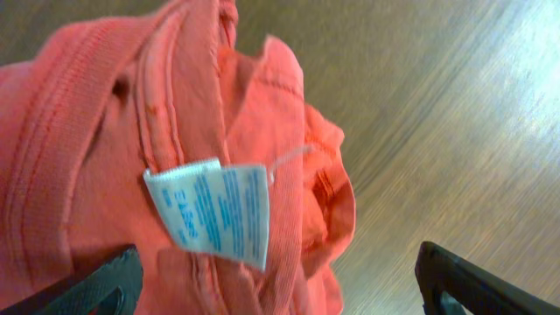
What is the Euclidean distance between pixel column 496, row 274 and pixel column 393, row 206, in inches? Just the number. 4.4
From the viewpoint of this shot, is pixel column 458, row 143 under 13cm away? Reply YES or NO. NO
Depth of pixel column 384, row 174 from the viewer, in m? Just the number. 0.249
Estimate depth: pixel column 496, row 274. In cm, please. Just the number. 25.1
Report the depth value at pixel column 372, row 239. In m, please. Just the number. 0.255
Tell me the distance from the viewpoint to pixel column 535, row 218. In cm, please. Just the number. 24.4
